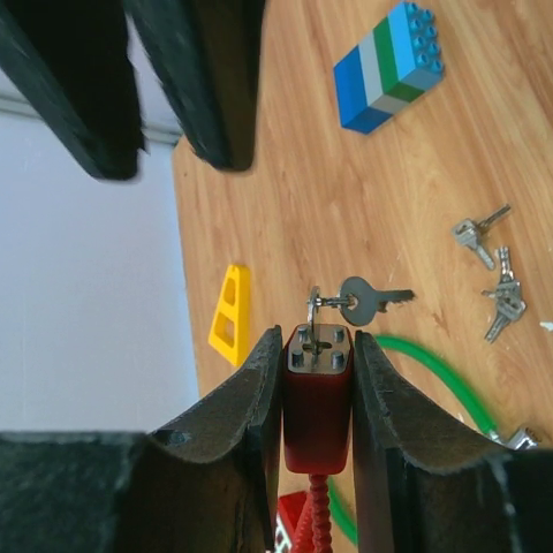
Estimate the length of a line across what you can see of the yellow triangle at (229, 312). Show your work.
Actual size ≈ 12.5 cm
Edge pixels: (227, 359), (232, 265)
Size in the image = √((232 − 227)² + (359 − 265)²) = 94 px
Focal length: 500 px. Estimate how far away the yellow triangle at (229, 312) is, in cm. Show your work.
Depth = focal length × actual size ÷ size in the image = 500 × 12.5 ÷ 94 = 66.5 cm
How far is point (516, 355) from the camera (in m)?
0.336
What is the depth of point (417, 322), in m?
0.411
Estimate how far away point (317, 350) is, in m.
0.131
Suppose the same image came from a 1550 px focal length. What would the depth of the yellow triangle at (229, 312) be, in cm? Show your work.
Depth = focal length × actual size ÷ size in the image = 1550 × 12.5 ÷ 94 = 206.1 cm
